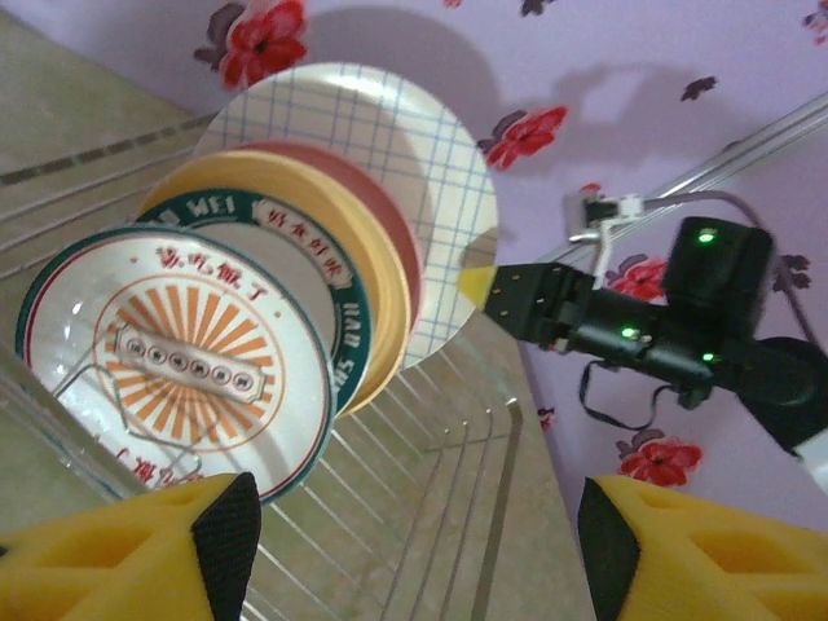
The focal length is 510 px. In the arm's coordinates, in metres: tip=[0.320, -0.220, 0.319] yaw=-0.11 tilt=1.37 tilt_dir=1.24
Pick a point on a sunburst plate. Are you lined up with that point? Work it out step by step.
Sunburst plate: at (180, 369)
Going straight down, the gripper lands: below the image
Offset right in the image ≈ 0.011 m
Offset up in the image ≈ 0.131 m
Image right, in the arm's axes = (cos(yaw), sin(yaw)) = (cos(-0.11), sin(-0.11)) = (0.994, -0.110)
Image up, in the arm's axes = (-sin(yaw), cos(yaw)) = (0.110, 0.994)
Move = offset right × image right + offset up × image up = 0.011 × (0.994, -0.110) + 0.131 × (0.110, 0.994) = (0.025, 0.129) m
Goal = tip + move = (0.320, -0.220) + (0.025, 0.129) = (0.345, -0.091) m
Distance to move = √(0.025² + 0.129²) = 0.131 m
Lined up (within 0.02 m)? 0.131 ≥ 0.02, so no
